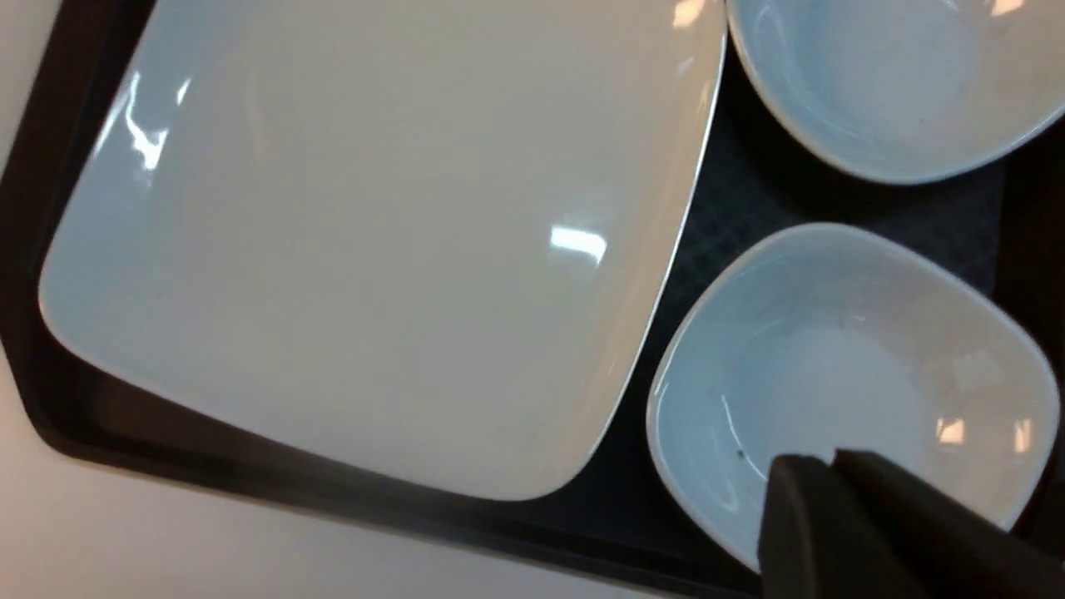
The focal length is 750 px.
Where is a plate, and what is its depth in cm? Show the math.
Position in the image: (383, 232)
Edges: (110, 109), (668, 271)
Span in the image = sqrt((668 - 110)**2 + (271 - 109)**2) = 581 px
Real span ~ 24.9 cm
Distance from the camera = focal length * real span / span in the image = 750 * 24.9 / 581 = 32.1 cm
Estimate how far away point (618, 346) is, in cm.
30.3
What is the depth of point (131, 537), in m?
0.315
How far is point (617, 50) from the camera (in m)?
0.324
